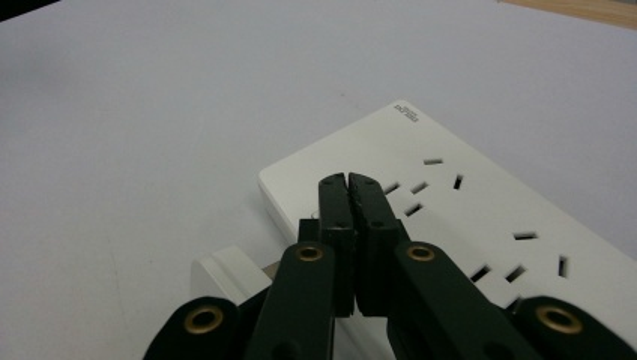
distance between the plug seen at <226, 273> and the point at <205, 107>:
15.8 cm
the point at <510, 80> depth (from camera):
20.6 cm
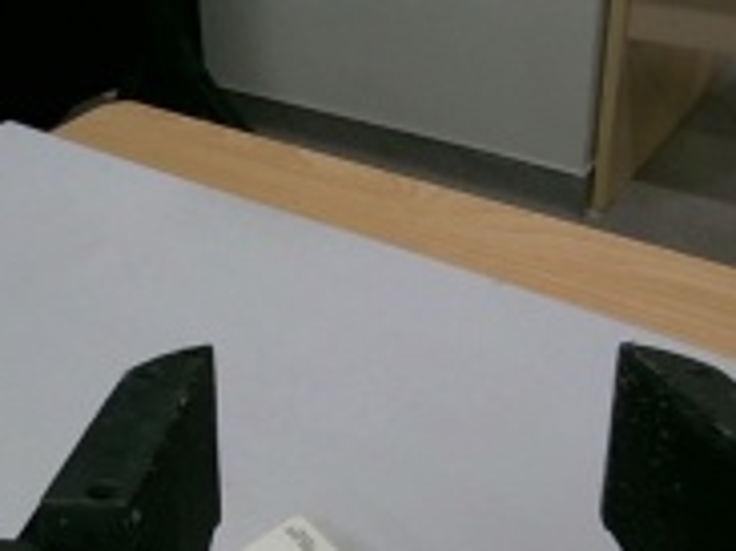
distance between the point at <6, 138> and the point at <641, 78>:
119.7 cm
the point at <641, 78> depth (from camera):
154.5 cm
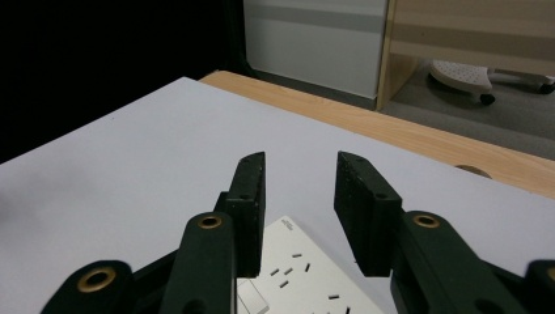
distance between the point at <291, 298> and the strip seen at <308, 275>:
2.3 cm
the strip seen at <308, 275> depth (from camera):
22.3 cm
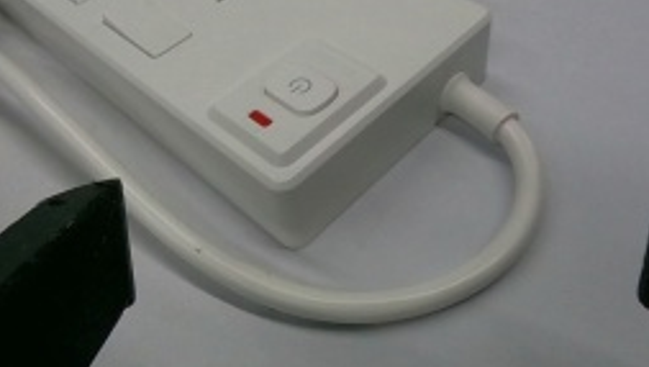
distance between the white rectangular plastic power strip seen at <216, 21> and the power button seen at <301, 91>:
4.4 cm
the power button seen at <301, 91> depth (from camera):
14.0 cm
